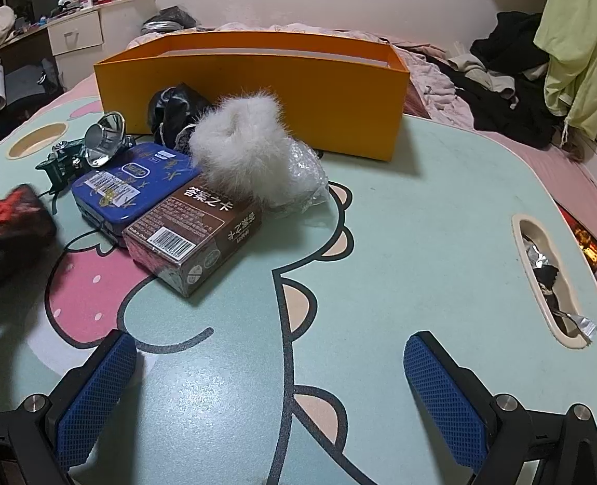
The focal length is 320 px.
From the viewpoint of this photo, the spot at (x=25, y=129) is 27 centimetres away.
Between the spot at (x=284, y=158) and the spot at (x=257, y=396), the object deeper in the scene is the spot at (x=284, y=158).
The scene depth at the spot at (x=310, y=384) is 11 centimetres.
Measured from the camera, the spot at (x=17, y=416) is 5 centimetres away.
Compared with the spot at (x=440, y=441), the spot at (x=467, y=14) is farther from the lens by 85 centimetres.
From the spot at (x=17, y=416) to the spot at (x=284, y=158) it is 13 centimetres.
